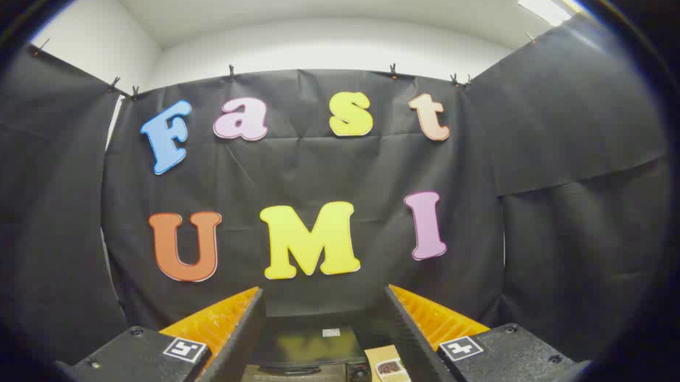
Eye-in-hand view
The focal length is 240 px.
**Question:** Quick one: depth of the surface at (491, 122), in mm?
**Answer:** 963

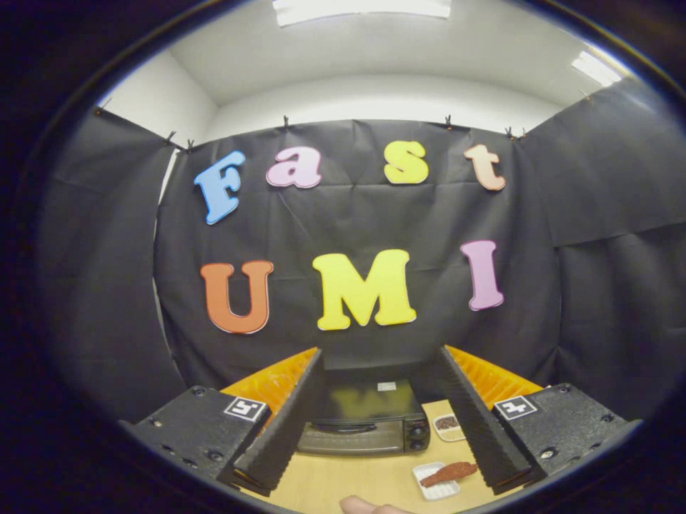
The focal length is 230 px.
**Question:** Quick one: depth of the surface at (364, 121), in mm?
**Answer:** 935

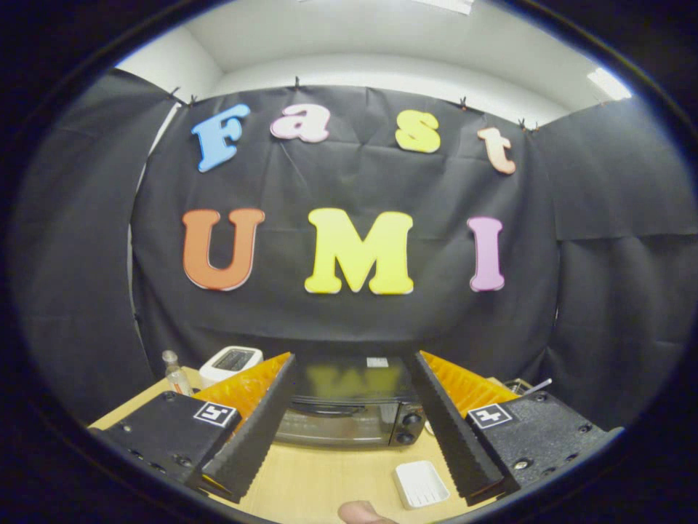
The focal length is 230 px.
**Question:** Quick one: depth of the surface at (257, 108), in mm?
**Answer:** 729

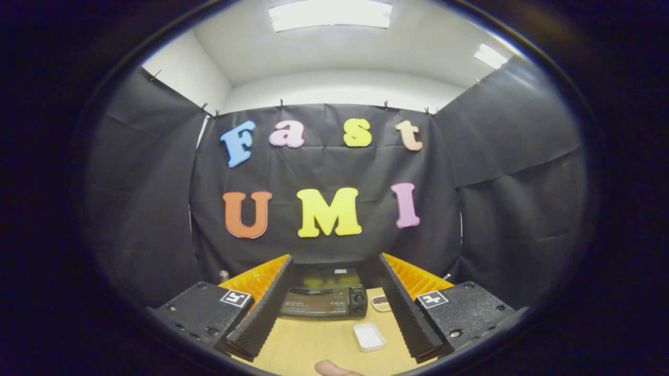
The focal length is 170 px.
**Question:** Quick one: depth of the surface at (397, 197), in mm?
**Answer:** 961

